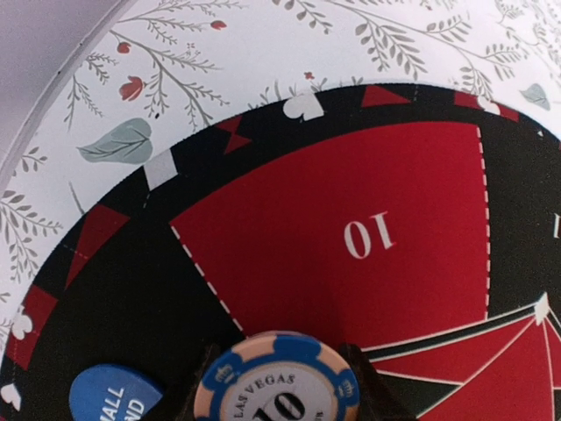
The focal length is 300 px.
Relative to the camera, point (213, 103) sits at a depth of one hundred nine millimetres.
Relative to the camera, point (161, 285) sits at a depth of ninety-six millimetres.
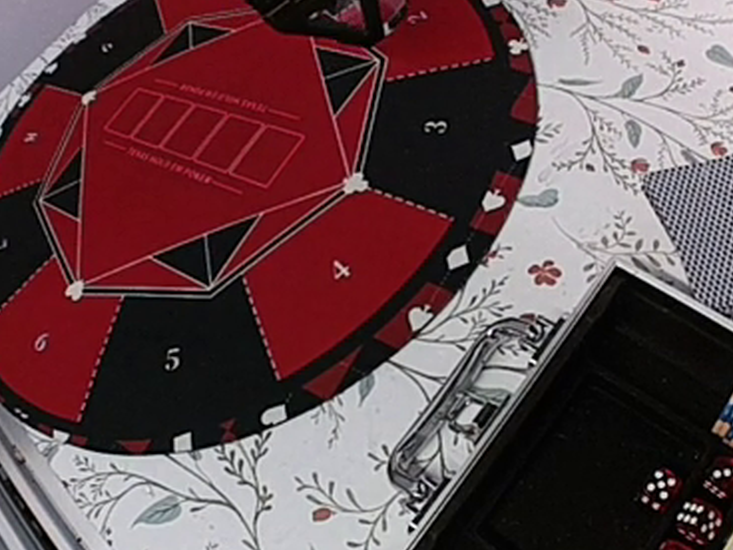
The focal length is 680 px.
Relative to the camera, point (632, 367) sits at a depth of three hundred seven millimetres.
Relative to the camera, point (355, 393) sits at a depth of three hundred fifty-six millimetres.
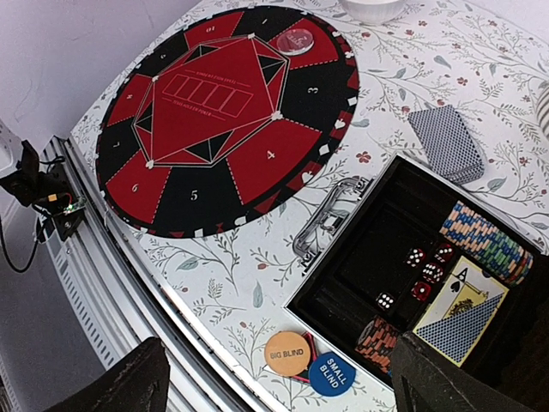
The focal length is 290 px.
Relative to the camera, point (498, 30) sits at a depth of three hundred forty-four millimetres.
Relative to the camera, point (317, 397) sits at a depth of two hundred fifty-nine millimetres.
